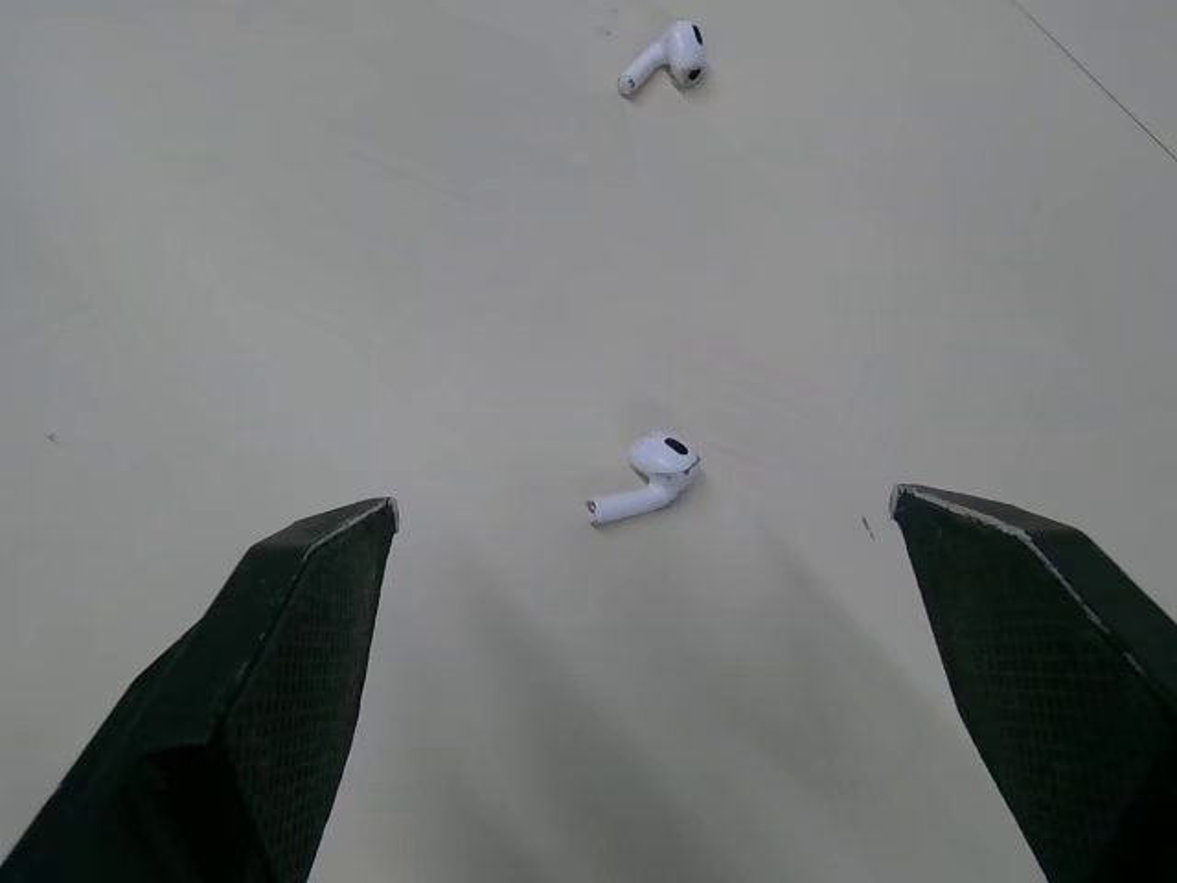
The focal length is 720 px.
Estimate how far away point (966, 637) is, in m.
0.08
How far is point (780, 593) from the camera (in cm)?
16.5
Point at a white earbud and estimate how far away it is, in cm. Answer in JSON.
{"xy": [659, 455], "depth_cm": 16.9}
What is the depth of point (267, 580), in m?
0.07
